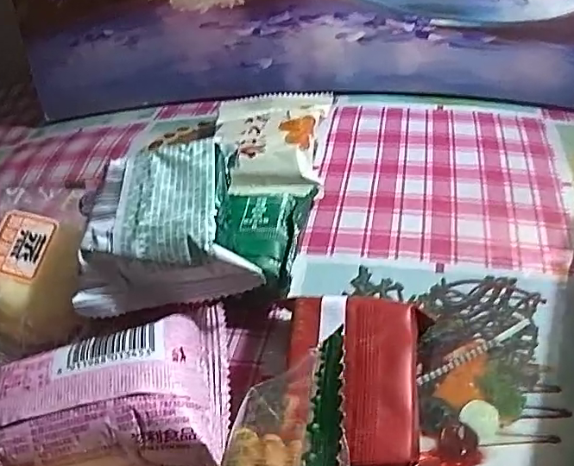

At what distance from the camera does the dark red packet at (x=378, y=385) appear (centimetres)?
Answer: 15.4 cm
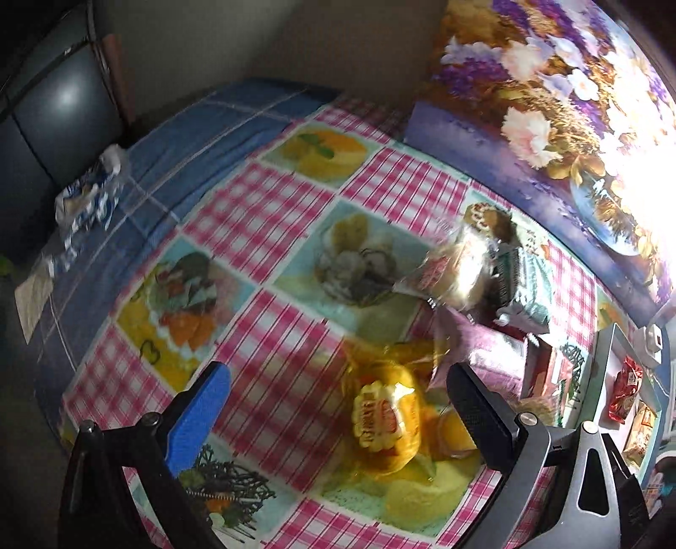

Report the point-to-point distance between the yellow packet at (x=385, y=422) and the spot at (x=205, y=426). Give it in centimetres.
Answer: 9.9 cm
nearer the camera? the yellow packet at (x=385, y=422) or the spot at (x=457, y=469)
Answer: the yellow packet at (x=385, y=422)
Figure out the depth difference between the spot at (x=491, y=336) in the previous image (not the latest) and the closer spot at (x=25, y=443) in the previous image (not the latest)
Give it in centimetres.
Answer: 3.9 cm
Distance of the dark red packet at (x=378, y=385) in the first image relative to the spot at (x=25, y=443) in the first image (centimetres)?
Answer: 11.6 cm
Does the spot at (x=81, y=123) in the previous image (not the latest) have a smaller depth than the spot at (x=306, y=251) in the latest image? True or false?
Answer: false
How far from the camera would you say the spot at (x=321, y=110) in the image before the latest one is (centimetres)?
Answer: 29.4 cm
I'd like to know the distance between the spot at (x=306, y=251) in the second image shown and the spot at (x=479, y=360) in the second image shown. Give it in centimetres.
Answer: 17.3 cm
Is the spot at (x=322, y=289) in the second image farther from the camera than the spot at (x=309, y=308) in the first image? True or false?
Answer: true
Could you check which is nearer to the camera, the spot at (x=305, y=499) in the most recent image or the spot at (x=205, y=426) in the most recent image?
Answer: the spot at (x=205, y=426) in the most recent image
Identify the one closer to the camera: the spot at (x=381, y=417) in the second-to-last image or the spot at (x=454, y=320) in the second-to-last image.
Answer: the spot at (x=381, y=417) in the second-to-last image
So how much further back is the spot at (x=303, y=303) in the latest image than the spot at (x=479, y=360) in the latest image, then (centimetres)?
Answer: 5.6 cm
